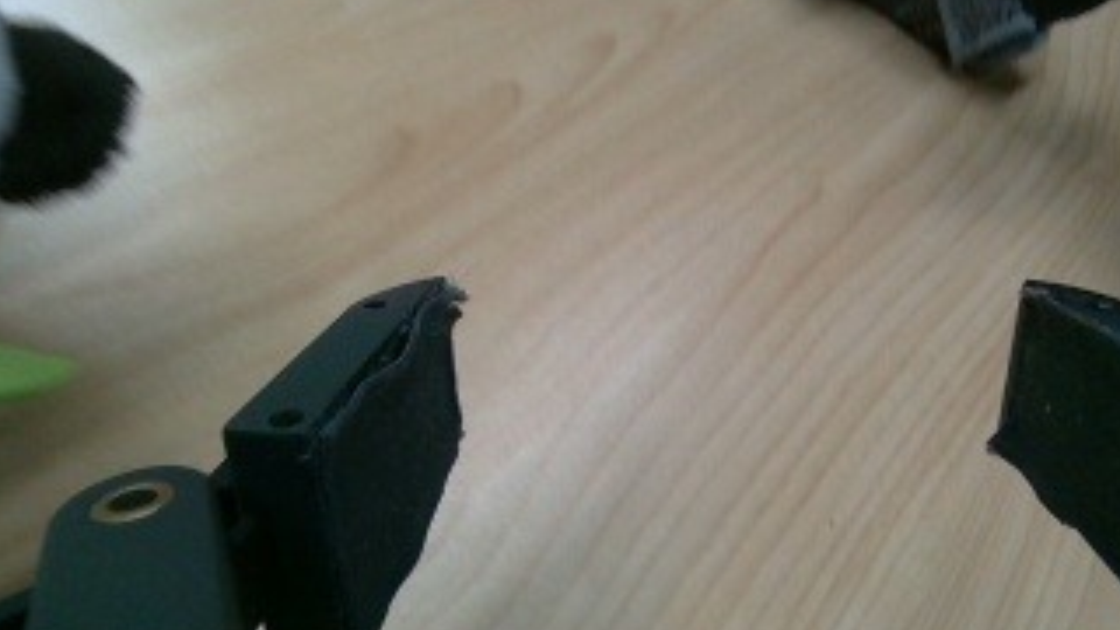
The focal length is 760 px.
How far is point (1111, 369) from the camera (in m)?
0.079
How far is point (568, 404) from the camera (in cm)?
17.7
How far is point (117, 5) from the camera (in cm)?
22.0
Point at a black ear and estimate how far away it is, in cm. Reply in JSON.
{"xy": [64, 141], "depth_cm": 12.8}
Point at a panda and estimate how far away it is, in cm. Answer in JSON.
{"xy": [22, 96], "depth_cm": 12.2}
